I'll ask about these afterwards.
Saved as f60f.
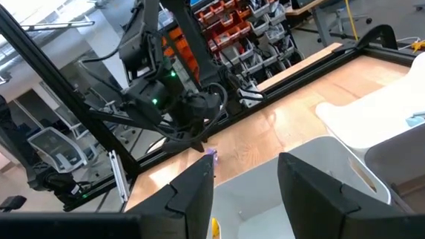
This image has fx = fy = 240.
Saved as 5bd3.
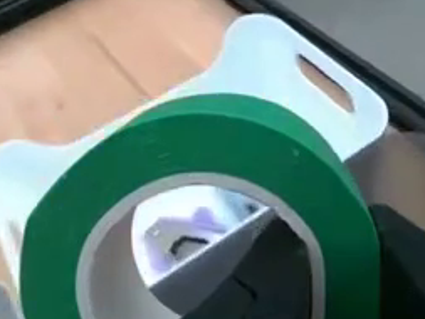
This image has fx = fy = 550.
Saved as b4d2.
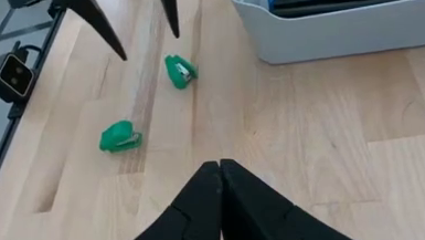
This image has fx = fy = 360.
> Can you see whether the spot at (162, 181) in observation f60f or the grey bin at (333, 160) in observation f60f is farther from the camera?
spot at (162, 181) in observation f60f
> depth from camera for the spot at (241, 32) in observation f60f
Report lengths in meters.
2.16
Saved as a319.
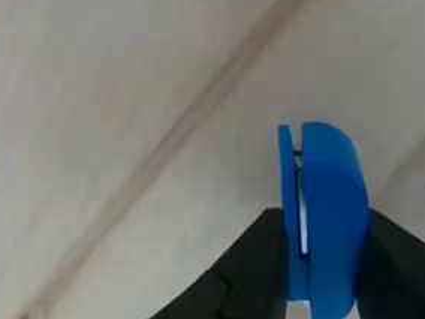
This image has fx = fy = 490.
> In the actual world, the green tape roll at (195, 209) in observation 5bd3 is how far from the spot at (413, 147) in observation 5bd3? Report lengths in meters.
0.15
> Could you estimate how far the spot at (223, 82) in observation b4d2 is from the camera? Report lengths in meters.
0.35
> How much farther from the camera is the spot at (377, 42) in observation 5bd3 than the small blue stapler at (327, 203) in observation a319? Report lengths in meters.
1.63
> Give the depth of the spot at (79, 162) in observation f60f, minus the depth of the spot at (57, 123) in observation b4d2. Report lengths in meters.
2.89
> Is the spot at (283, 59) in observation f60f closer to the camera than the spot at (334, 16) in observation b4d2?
no
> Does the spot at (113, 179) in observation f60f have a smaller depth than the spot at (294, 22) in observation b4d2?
no
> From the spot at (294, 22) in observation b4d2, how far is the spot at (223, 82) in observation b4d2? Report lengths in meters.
0.09
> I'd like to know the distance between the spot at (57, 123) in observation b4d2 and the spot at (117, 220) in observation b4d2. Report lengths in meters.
0.16
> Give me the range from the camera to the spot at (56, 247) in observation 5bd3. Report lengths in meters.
0.09
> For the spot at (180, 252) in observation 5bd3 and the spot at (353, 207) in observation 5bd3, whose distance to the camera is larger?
spot at (180, 252) in observation 5bd3
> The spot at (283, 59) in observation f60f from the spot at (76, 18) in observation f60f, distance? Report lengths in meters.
3.97
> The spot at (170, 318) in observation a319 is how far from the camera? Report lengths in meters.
0.06
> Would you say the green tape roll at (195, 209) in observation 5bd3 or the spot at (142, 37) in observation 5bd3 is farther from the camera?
spot at (142, 37) in observation 5bd3
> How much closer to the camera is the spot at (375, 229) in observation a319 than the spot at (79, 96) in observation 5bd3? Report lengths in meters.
0.37
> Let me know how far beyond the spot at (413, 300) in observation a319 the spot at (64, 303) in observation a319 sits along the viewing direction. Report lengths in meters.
0.08
